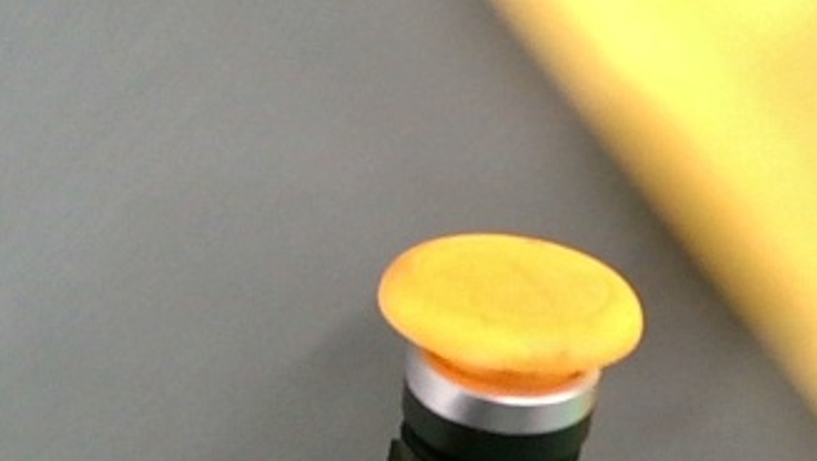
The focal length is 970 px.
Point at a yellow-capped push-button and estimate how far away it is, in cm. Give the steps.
Location: (514, 312)
Edges: (384, 313), (641, 313)
Span in the image = 641 - 384 = 257 px
Real span ≈ 3.7 cm
Depth = focal length × real span / span in the image = 970 × 3.7 / 257 = 14.0 cm
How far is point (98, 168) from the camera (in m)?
0.23
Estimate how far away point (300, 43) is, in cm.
22.5
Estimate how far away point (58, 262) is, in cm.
23.7
